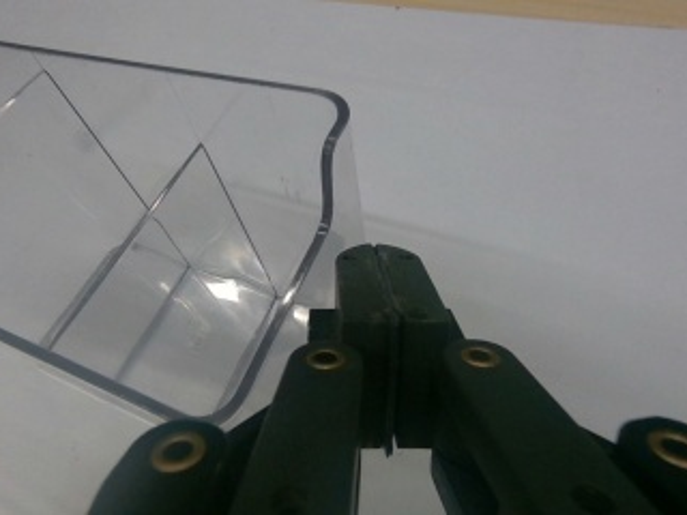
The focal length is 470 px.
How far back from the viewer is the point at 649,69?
0.218 metres

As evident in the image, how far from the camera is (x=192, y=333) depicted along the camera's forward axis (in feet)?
0.565

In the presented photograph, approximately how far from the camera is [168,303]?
182 mm

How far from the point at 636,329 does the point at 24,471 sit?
8.21 inches

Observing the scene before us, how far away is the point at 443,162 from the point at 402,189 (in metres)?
0.024

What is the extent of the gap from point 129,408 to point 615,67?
255mm

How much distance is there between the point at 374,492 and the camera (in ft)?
0.447

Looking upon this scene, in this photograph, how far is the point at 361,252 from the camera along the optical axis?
4.10 inches

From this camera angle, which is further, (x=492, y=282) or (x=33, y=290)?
(x=33, y=290)

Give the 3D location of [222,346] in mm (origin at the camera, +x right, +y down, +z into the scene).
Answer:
(-44, 32, 167)

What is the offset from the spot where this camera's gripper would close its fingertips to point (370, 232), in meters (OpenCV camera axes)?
(0.005, -0.018, 0.075)

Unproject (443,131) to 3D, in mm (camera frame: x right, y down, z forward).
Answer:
(46, -58, 215)

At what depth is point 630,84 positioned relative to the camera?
0.215m

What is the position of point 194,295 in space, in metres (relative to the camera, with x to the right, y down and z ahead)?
(-0.059, 0.015, 0.183)

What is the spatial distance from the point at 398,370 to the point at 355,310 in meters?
0.012

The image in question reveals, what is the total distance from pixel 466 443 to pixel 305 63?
0.788ft

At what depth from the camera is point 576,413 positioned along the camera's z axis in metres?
0.142

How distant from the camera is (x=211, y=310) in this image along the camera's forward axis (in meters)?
0.177

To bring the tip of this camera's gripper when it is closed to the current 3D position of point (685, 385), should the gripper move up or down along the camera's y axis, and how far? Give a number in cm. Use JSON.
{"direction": "down", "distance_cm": 3.0}

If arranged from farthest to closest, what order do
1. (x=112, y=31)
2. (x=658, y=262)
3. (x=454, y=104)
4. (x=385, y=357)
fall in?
(x=112, y=31) > (x=454, y=104) > (x=658, y=262) > (x=385, y=357)

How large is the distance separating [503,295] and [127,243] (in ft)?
0.516

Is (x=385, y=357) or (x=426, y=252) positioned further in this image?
(x=426, y=252)

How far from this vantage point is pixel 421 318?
0.077 meters

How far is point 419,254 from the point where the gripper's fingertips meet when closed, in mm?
72

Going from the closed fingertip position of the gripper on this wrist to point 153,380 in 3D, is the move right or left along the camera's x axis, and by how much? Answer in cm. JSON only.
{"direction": "left", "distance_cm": 7.3}

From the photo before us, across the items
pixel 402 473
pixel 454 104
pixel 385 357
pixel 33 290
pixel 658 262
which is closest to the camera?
pixel 385 357

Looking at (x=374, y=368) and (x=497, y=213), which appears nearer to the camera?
(x=374, y=368)
